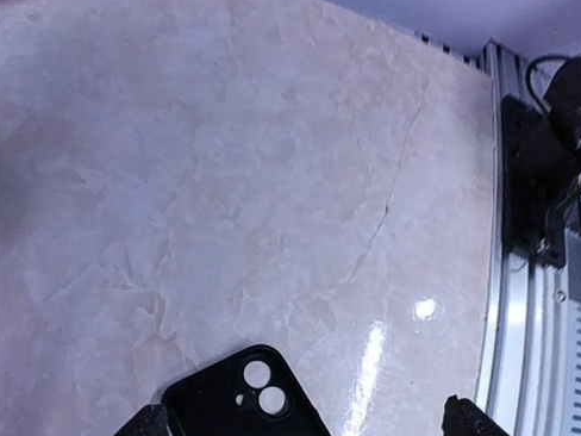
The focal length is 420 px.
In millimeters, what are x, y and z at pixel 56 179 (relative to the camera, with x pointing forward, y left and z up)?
(260, 162, 27)

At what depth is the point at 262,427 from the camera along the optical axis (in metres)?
0.22

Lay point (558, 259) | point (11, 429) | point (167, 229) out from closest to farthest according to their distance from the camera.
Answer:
point (11, 429) < point (167, 229) < point (558, 259)

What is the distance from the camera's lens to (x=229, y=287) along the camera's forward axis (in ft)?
0.83

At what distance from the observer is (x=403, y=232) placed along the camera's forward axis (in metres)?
0.30

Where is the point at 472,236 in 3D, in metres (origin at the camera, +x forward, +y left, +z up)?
(0.316, -0.145, -0.015)

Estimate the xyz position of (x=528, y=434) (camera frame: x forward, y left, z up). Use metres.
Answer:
(0.243, -0.171, -0.157)

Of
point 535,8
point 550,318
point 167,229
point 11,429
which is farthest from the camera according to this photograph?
point 535,8

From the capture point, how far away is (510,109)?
0.40m

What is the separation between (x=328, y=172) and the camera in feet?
1.02

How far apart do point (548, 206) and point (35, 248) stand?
408 mm

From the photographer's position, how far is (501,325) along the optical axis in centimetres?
28.3

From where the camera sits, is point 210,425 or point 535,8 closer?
point 210,425

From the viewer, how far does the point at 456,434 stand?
0.266ft

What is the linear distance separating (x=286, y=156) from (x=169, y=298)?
135 mm

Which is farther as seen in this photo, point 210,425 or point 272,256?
point 272,256

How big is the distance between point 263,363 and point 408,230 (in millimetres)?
146

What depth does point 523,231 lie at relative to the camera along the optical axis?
12.51 inches

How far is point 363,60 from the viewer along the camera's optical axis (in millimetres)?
388

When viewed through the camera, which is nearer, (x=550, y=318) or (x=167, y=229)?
(x=167, y=229)

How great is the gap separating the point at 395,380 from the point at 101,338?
0.595ft

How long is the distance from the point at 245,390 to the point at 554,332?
0.25 meters

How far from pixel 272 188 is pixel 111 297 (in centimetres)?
13.1
